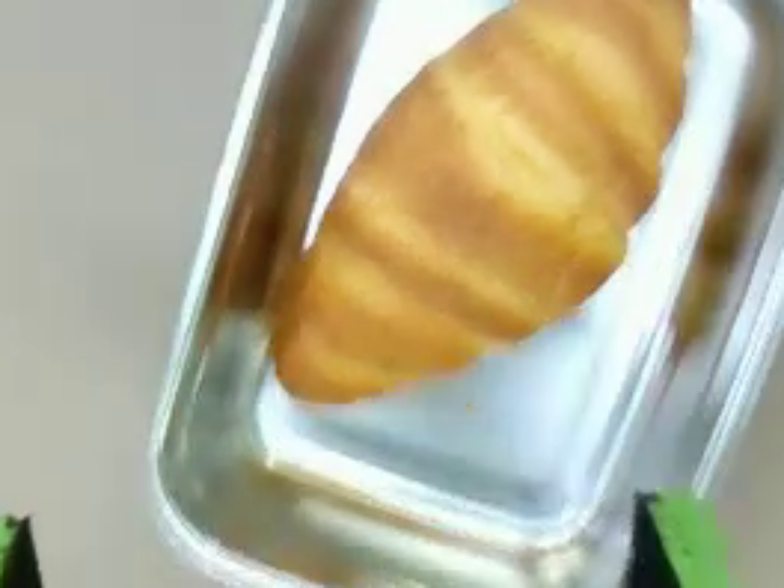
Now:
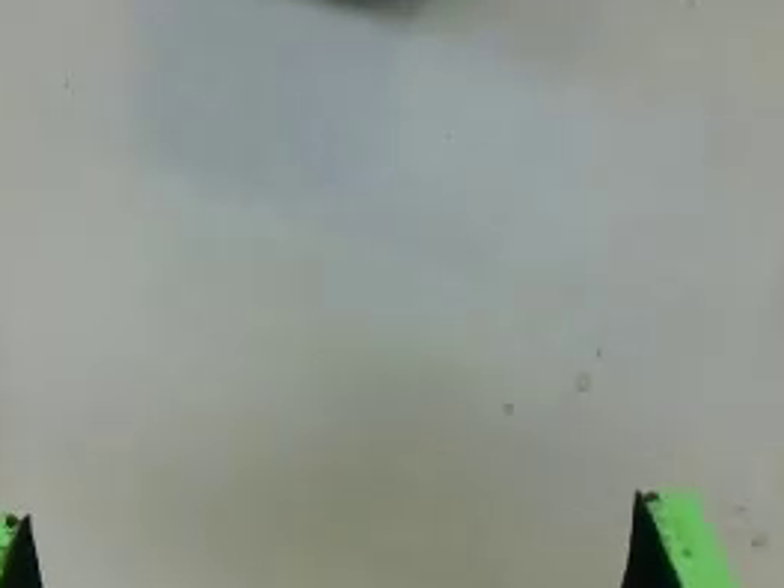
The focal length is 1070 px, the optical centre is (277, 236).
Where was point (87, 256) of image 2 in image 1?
out of view
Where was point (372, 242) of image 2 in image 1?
out of view
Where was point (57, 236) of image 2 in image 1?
out of view
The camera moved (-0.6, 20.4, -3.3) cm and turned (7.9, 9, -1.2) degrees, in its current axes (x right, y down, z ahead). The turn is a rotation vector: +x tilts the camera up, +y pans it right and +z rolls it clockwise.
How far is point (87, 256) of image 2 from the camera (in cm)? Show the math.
Match in image 1: out of view, so can't triangulate
Depth by eye: about 32.1 cm
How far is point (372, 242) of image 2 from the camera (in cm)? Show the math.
Match in image 1: out of view, so can't triangulate
Depth by eye: about 31.8 cm
